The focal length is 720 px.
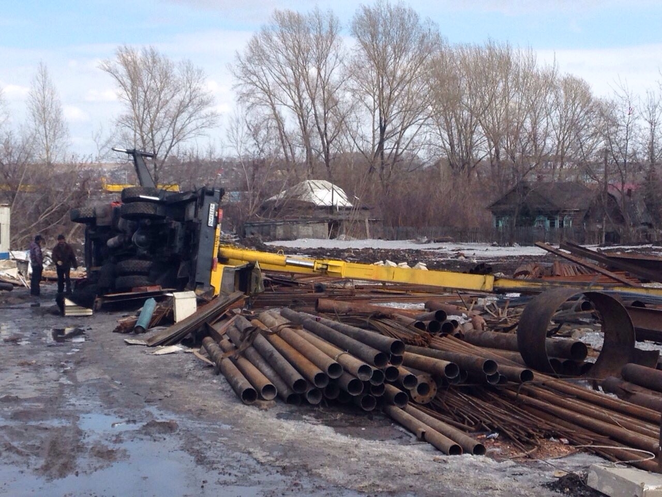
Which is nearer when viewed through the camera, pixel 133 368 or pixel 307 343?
pixel 307 343

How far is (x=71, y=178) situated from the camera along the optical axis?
127 ft

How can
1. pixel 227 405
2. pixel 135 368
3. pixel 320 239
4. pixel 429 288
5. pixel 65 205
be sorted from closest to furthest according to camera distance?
pixel 227 405, pixel 135 368, pixel 429 288, pixel 65 205, pixel 320 239

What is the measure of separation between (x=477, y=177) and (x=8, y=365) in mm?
69012

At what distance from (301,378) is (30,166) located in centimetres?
3672

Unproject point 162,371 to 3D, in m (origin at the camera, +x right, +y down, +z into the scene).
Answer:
(-2.22, 1.63, 9.54)

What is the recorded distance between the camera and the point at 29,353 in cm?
1089

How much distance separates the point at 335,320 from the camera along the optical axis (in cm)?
1091

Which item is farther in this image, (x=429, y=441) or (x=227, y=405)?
(x=227, y=405)

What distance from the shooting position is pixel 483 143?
72.4 meters

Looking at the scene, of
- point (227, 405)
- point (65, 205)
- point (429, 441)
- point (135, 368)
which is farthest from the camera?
point (65, 205)

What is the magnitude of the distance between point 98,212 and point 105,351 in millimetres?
8388

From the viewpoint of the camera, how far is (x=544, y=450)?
6.15 m

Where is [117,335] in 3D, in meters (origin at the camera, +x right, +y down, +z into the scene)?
(-3.69, 1.51, 12.50)

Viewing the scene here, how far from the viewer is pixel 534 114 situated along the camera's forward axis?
213 ft

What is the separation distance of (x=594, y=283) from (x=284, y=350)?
8.79m

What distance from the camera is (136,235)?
1611 cm

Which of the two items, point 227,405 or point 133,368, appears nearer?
point 227,405

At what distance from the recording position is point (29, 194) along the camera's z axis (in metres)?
35.7

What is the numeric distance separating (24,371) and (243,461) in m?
4.94

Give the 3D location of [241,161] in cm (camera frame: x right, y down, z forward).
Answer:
(-792, -765, 6388)

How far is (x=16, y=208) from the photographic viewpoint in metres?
34.4

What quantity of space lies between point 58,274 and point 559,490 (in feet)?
50.9
